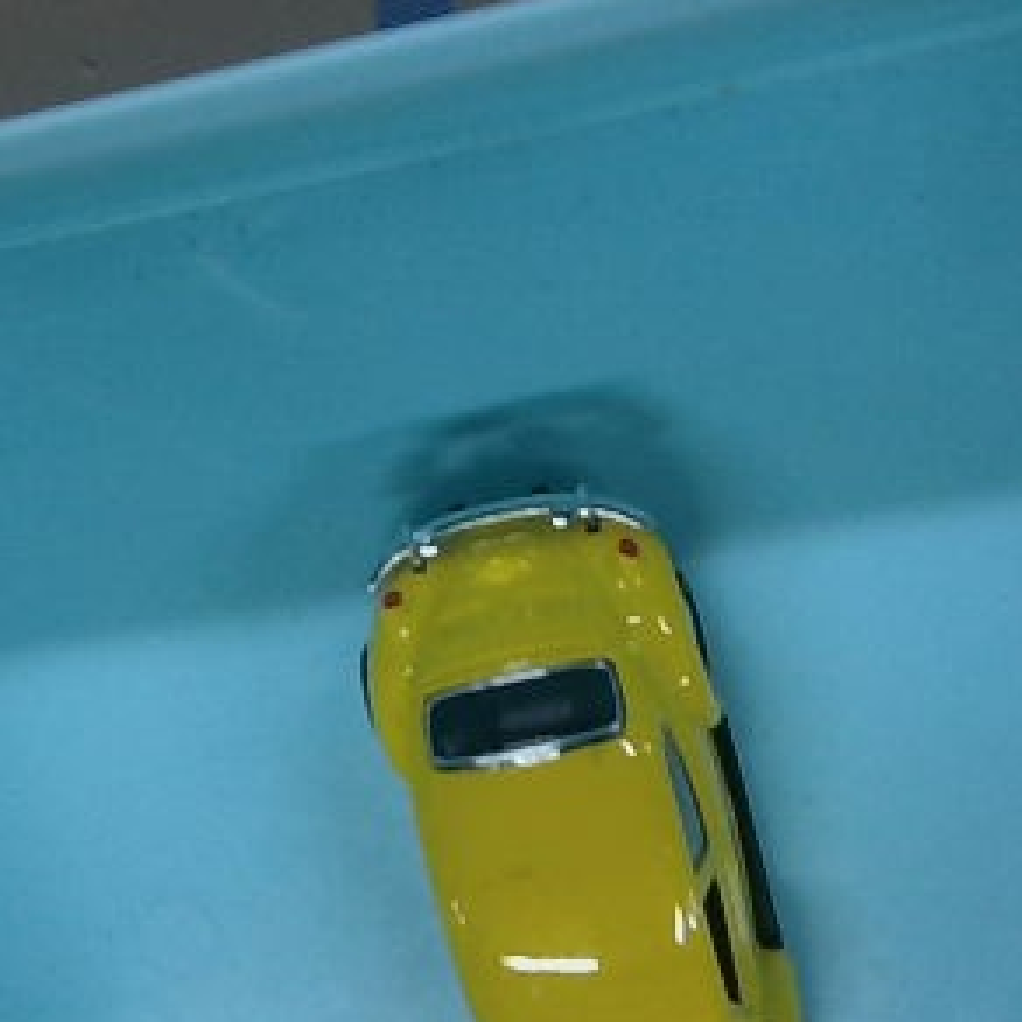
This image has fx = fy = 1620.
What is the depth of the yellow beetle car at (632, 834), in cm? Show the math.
Actual size: about 4.3 cm
Opposite edges: (435, 891), (742, 803)
Size in pixels = sqrt((742 - 435)^2 + (891 - 803)^2) = 319 px
Distance from the camera = focal length * actual size / size in pixels = 1620 * 4.3 / 319 = 21.8 cm
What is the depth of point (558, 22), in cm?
14.9
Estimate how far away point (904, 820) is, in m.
0.238
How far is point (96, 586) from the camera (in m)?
0.242
